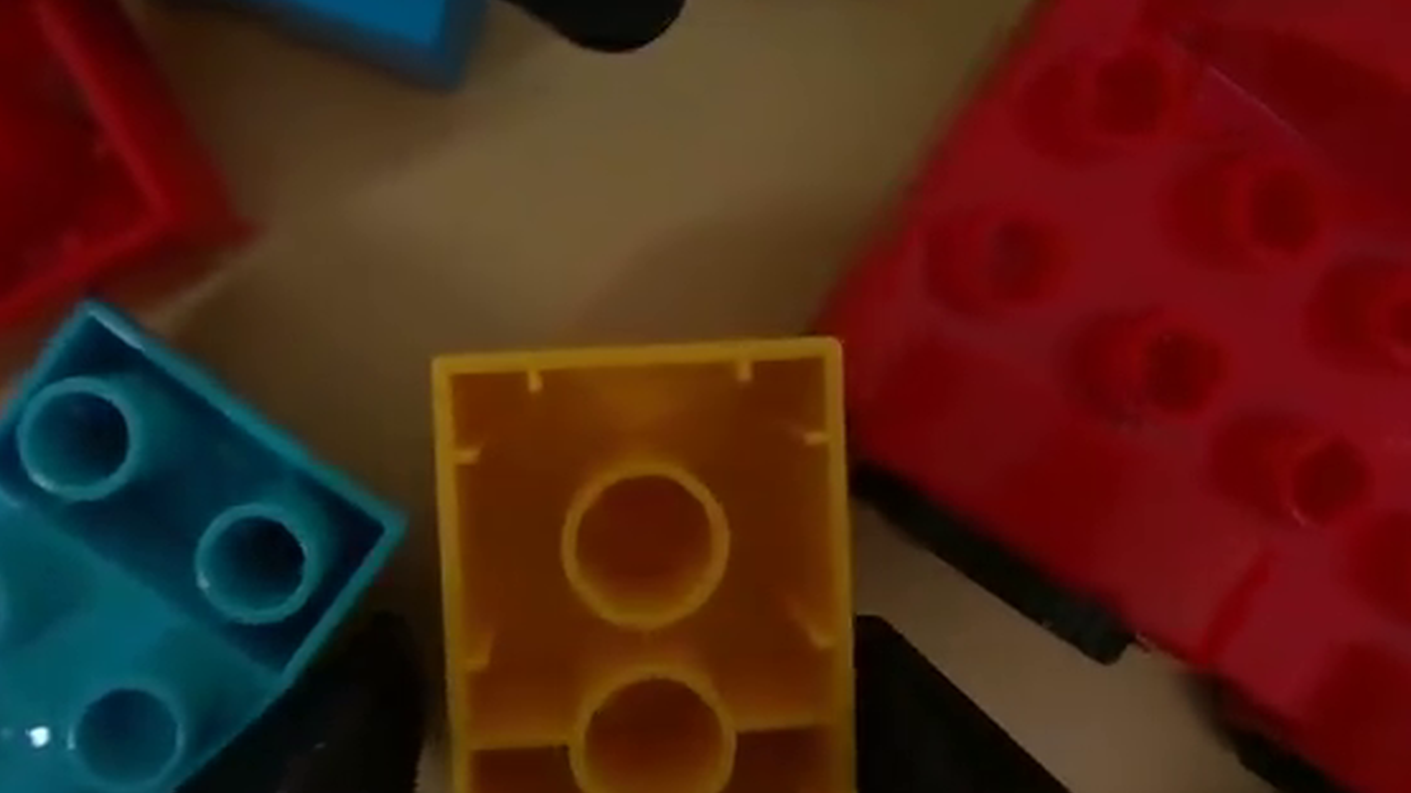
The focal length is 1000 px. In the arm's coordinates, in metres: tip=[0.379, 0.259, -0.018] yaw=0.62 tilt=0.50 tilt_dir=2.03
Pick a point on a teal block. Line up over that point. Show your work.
Teal block: pixel (77, 583)
Where the gripper would land: (624, 672)
Offset right in the image ~ -0.045 m
Offset up in the image ~ 0.013 m
Image right, in the arm's axes = (cos(yaw), sin(yaw)) = (cos(0.62), sin(0.62)) = (0.814, 0.581)
Image up, in the arm's axes = (-sin(yaw), cos(yaw)) = (-0.581, 0.814)
Move = offset right * image right + offset up * image up = -0.045 * (0.814, 0.581) + 0.013 * (-0.581, 0.814) = (-0.044, -0.016) m
Goal = tip + move = (0.379, 0.259) + (-0.044, -0.016) = (0.335, 0.243) m
Length of the move = sqrt((-0.044)**2 + (-0.016)**2) = 0.047 m
Lined up before moving (within 0.02 m)? 0.047 >= 0.02, so no
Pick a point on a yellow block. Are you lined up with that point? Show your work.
Yellow block: pixel (647, 430)
Where the gripper would land: (624, 672)
Offset right in the image ~ 0.002 m
Offset up in the image ~ 0.025 m
Image right, in the arm's axes = (cos(yaw), sin(yaw)) = (cos(0.62), sin(0.62)) = (0.814, 0.581)
Image up, in the arm's axes = (-sin(yaw), cos(yaw)) = (-0.581, 0.814)
Move = offset right * image right + offset up * image up = 0.002 * (0.814, 0.581) + 0.025 * (-0.581, 0.814) = (-0.013, 0.022) m
Goal = tip + move = (0.379, 0.259) + (-0.013, 0.022) = (0.366, 0.281) m
Length of the move = sqrt((-0.013)**2 + 0.022**2) = 0.026 m
Lined up (within 0.02 m)? 0.026 >= 0.02, so no
